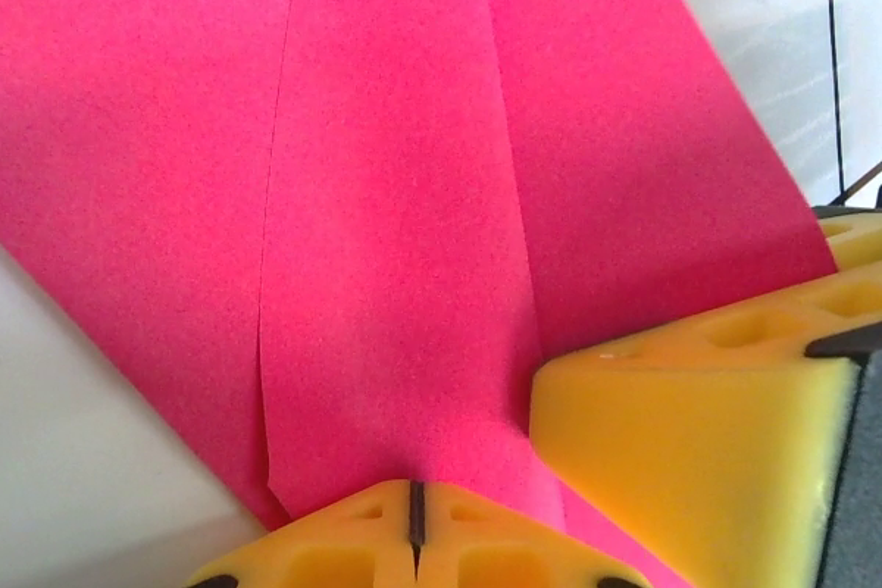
> The creased magenta-red paper sheet located at (x=429, y=171): how do the jaws need to move on all three axes to get there in millimeters?
right: 2, then up: 50, then forward: 21
